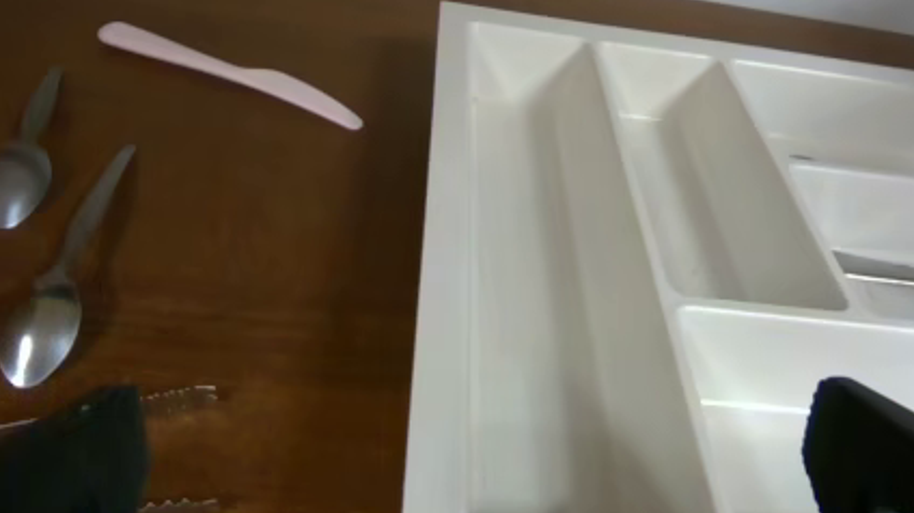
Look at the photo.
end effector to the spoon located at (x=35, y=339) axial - 127 mm
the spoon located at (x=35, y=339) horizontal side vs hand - left
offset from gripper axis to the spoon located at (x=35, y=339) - 161 mm left, then 92 mm down
